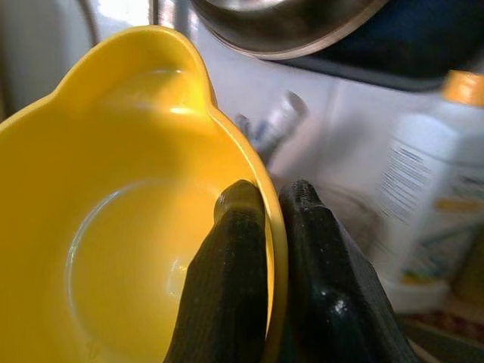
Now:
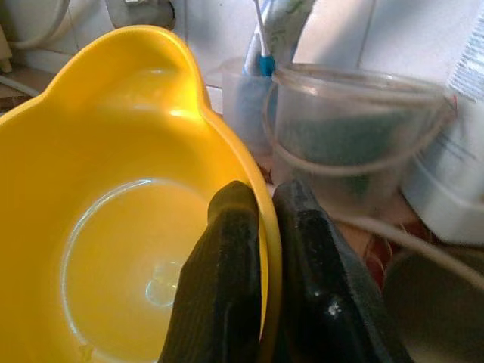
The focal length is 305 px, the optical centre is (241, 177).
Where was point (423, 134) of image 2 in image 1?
[361, 236]
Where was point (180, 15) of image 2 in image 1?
hidden
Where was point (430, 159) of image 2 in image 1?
[367, 251]
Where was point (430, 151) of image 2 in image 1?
[367, 246]
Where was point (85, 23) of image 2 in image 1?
hidden
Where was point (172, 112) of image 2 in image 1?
moved
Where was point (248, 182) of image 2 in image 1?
on the gripper
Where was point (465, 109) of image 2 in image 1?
[385, 219]
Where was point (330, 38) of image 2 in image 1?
[294, 156]
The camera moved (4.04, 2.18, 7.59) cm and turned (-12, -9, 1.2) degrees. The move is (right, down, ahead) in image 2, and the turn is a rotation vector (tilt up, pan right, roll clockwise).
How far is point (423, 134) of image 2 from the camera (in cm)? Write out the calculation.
Match in image 1: (361, 236)
Lens distortion: small
Without the rotation = (361, 236) rotated by (12, 9, -1.2) degrees = (418, 170)
Shift in y = 170 - 134 = 36 px
Pixels from centre = 170 - 177 = -7 px
Depth = (focal length · move down - pixels from centre · move ahead) / shift = (305 · 2.18 - (-7) · 7.59) / 36 = (664.9 - (-53.13)) / 36 = 718.03 / 36 = 19.9 cm
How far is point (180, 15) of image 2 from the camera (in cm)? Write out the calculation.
Match in image 1: hidden, so can't triangulate
Depth by eye ≈ 33.5 cm
